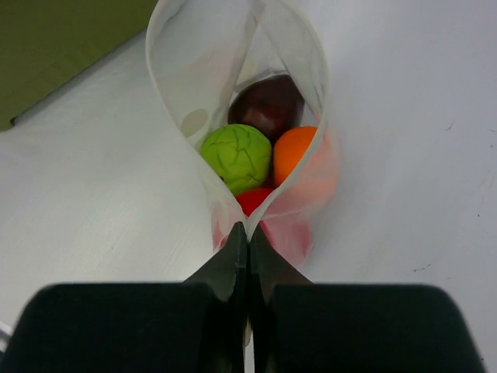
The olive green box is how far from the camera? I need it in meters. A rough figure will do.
roughly 0.29 meters
